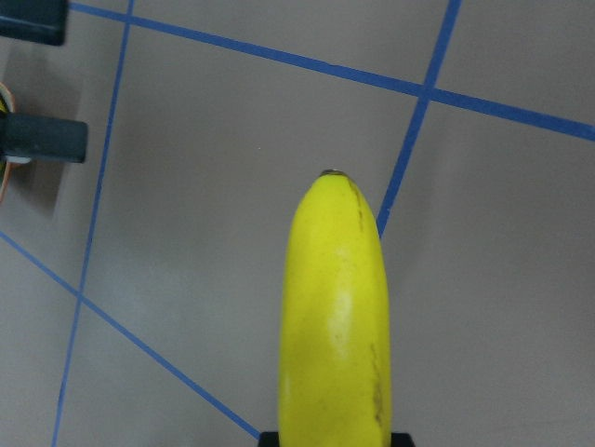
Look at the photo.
What's the distance to the surface at x=112, y=80 from the camera position? 570 mm
What's the distance to the surface at x=226, y=269 from the camera position? 491 mm
What's the distance to the surface at x=433, y=300 from the camera position? 371 mm
What's the distance to the surface at x=457, y=347 from the camera position? 363 mm
What's the distance to the surface at x=271, y=128 from the camera position? 446 mm
